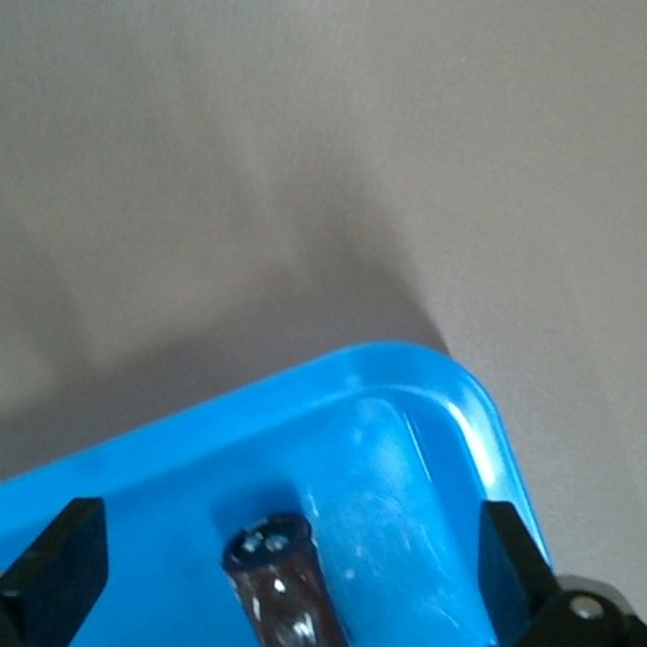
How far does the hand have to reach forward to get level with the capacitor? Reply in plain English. The gripper's remaining advance to be level with the capacitor is 0.8 inches.
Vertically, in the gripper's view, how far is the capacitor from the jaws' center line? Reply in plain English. In the gripper's frame, the capacitor sits relative to its pointing line, up or down, at 1.1 inches down.
